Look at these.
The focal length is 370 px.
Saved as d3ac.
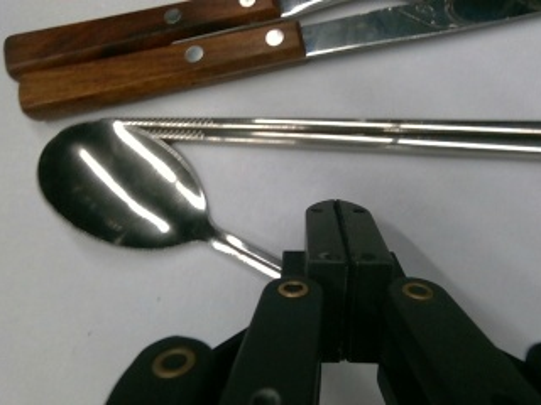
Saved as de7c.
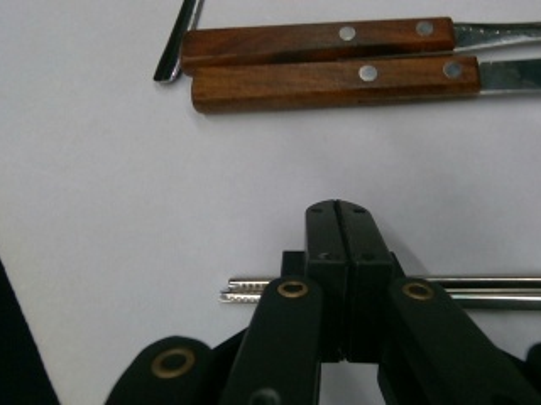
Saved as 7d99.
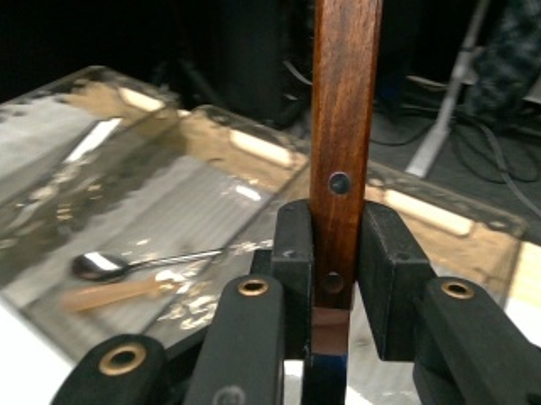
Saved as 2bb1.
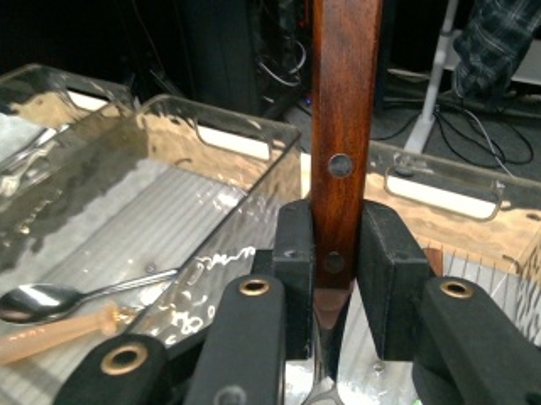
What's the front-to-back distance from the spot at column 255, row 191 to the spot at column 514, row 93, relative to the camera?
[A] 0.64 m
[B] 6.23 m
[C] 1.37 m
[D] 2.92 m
[C]
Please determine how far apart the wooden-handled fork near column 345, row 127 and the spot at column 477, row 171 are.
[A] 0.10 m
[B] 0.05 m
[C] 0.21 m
[C]
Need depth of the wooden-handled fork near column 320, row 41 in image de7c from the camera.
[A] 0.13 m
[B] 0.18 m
[A]
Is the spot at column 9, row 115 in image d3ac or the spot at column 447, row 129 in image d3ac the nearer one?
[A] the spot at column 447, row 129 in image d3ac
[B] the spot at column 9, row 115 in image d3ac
[A]
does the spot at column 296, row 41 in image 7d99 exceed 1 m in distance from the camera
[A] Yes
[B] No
[A]
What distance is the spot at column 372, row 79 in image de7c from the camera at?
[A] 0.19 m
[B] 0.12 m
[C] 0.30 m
[B]
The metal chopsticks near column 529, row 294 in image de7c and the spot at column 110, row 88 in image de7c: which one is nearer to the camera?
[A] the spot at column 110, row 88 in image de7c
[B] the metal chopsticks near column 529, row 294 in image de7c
[B]
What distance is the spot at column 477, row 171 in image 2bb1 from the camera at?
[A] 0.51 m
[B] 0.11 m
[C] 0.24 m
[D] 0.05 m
[C]
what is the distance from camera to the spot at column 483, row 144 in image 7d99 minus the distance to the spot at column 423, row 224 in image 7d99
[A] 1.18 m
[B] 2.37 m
[A]
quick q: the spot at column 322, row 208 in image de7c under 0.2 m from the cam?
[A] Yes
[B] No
[A]
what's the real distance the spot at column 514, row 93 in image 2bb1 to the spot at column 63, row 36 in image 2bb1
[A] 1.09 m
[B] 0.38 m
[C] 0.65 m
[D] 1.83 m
[D]
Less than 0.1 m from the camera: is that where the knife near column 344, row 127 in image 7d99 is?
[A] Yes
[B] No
[A]
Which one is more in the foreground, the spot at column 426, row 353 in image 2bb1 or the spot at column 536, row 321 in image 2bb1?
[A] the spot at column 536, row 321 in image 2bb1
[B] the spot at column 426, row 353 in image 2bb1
[B]
